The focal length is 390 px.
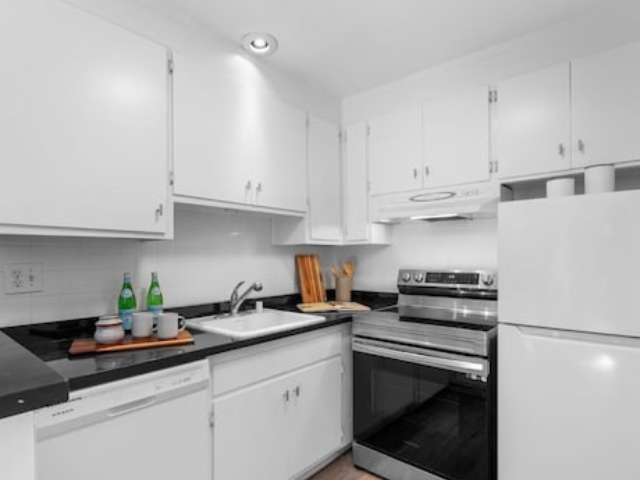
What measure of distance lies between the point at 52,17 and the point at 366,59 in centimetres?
160

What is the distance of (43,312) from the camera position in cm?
166

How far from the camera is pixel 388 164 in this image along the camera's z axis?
2.63 metres

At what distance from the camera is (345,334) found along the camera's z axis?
230cm

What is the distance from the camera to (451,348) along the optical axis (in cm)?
186

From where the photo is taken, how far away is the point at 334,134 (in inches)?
112

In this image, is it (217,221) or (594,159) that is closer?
(594,159)

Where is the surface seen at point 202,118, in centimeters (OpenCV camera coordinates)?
(-59, -60, 195)

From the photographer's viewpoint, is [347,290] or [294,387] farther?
[347,290]

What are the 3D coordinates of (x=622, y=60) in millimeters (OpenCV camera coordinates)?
(1383, -816, 1852)

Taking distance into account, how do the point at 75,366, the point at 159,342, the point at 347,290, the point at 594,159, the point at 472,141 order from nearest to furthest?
the point at 75,366, the point at 159,342, the point at 594,159, the point at 472,141, the point at 347,290

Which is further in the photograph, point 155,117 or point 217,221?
point 217,221

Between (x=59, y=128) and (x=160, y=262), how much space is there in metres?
0.83

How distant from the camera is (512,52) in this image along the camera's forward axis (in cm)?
220

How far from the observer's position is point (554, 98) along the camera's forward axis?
2.02 m

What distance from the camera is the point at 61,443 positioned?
3.75 feet

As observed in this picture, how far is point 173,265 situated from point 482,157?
1.83m

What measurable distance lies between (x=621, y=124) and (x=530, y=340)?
1083mm

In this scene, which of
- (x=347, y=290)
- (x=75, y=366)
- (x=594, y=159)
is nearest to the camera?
(x=75, y=366)

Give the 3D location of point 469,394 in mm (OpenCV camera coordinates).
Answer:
(699, 727, 1805)

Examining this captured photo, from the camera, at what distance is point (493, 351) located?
182 cm

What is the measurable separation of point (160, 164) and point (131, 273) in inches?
23.2

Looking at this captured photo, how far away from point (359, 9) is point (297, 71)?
676 millimetres
